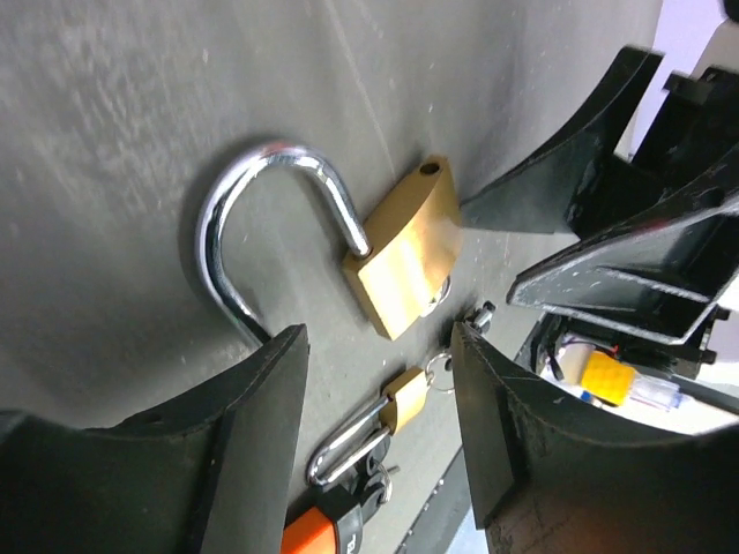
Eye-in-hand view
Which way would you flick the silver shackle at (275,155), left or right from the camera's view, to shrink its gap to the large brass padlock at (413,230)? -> right
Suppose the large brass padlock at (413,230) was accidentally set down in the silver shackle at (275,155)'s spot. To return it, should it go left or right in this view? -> right
